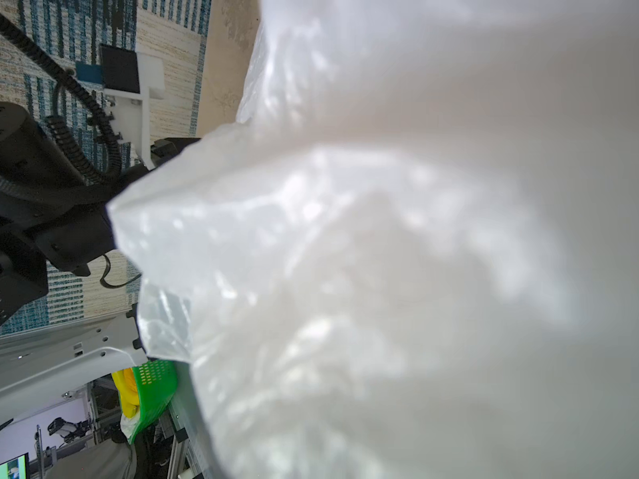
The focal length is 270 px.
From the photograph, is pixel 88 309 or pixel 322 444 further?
pixel 88 309

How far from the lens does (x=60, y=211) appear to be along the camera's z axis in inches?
8.07

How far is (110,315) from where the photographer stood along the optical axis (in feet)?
2.316

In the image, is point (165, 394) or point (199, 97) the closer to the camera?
point (199, 97)

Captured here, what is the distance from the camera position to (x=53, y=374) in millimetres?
339

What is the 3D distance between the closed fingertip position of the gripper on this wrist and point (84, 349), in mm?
428

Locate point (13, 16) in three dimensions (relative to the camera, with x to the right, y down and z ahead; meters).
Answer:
(-0.447, -0.303, 0.390)

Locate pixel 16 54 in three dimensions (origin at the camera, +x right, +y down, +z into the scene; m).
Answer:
(-0.462, -0.264, 0.408)

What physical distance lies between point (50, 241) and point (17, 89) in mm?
403

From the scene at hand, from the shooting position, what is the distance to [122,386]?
2.494 feet

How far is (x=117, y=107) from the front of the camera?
0.834 feet

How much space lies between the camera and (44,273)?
22.7 cm

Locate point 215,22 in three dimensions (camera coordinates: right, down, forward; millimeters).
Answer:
(-184, -359, 474)

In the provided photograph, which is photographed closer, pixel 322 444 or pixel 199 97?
pixel 322 444

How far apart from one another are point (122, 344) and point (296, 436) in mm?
425

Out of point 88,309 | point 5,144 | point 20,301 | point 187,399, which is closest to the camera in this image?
point 5,144

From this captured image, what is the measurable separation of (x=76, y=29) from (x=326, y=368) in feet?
2.082

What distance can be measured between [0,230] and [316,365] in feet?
0.853

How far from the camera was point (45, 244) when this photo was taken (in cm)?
21.9

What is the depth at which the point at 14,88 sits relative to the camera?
0.425 metres

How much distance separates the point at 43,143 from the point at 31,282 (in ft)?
0.350

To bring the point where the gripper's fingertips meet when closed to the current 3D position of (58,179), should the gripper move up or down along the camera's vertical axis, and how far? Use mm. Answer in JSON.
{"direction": "up", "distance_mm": 91}

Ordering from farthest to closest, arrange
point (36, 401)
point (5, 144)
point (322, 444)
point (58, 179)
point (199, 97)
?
point (199, 97) → point (36, 401) → point (58, 179) → point (5, 144) → point (322, 444)

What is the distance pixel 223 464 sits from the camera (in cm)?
10.0

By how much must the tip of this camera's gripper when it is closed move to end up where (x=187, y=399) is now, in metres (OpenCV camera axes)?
(-0.351, 0.345, 0.620)

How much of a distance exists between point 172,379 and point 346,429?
0.851m
